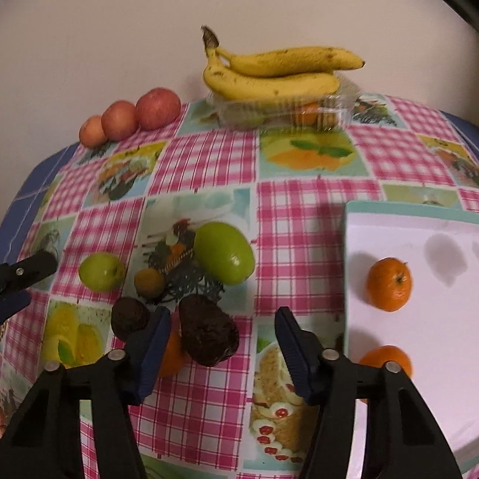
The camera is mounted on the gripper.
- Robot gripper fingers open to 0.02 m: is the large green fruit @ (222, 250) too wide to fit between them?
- Yes
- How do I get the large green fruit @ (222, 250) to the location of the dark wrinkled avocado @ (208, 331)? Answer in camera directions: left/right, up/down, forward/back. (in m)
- Left: 0.009 m; down: 0.050 m; back: 0.020 m
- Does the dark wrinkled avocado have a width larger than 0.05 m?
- No
